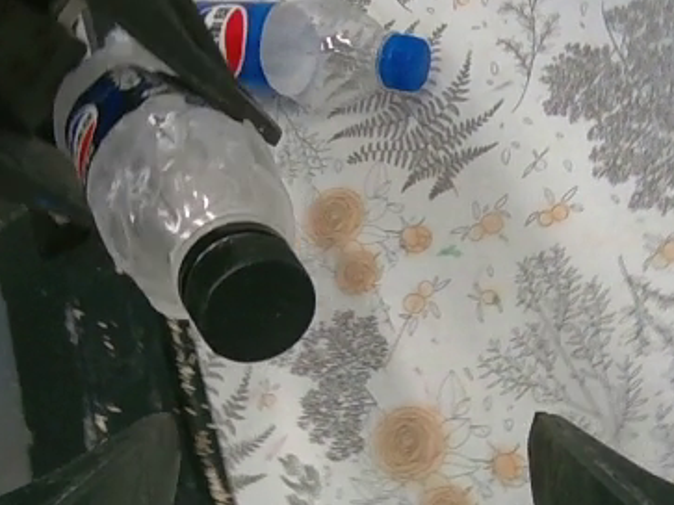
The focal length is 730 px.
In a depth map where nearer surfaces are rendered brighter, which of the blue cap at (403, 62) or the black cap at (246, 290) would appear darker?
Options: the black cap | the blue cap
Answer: the blue cap
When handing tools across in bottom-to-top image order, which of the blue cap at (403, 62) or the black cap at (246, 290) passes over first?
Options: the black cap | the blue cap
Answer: the black cap
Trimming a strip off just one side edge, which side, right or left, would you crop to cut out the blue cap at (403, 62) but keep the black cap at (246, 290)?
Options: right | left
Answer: right
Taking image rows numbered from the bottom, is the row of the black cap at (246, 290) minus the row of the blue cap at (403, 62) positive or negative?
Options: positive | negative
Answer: negative
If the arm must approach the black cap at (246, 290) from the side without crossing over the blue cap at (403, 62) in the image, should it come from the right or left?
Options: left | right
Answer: left
